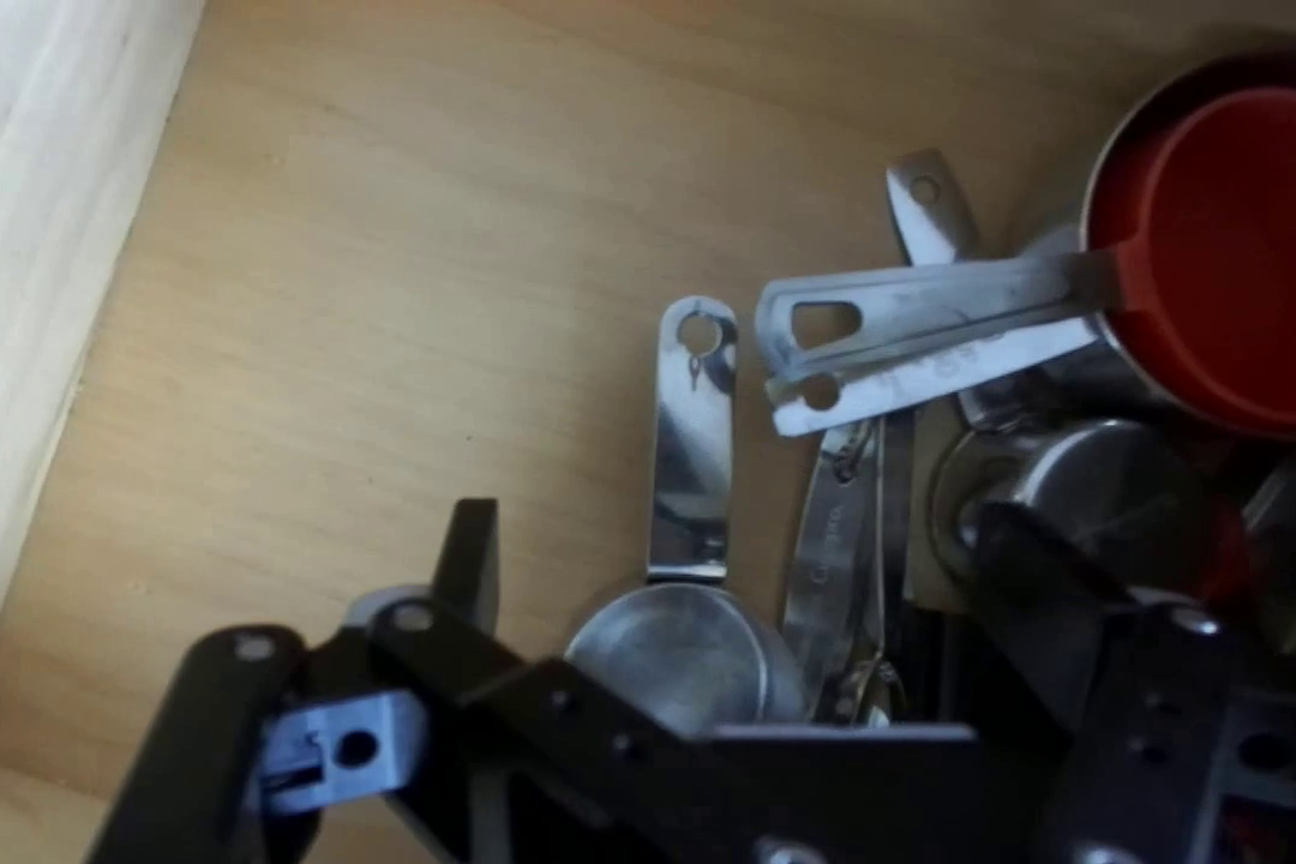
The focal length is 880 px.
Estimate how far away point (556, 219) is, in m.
0.22
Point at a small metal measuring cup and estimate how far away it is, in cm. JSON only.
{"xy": [672, 643], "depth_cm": 20.4}
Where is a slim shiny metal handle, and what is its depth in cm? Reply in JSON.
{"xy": [694, 379], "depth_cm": 19.6}
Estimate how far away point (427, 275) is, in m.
0.22
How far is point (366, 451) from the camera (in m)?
0.22
